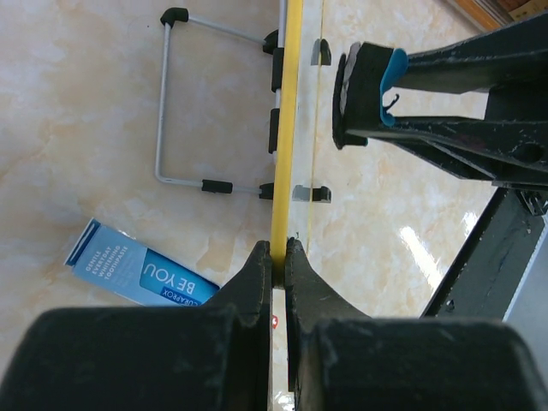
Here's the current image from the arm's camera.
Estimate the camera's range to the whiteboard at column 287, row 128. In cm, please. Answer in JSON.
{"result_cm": 11.8}
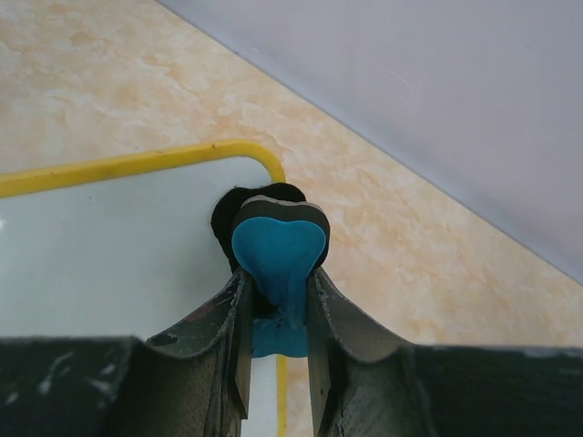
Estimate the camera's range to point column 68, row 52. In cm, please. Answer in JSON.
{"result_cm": 31.5}
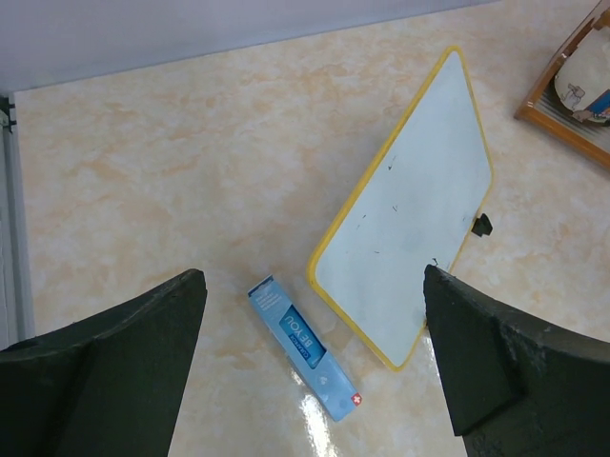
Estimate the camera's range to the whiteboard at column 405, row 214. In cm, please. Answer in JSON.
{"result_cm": 36.4}
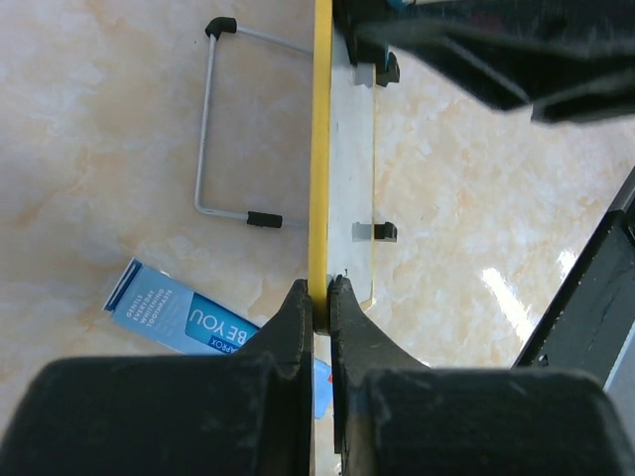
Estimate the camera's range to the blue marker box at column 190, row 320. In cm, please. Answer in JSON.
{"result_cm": 25.0}
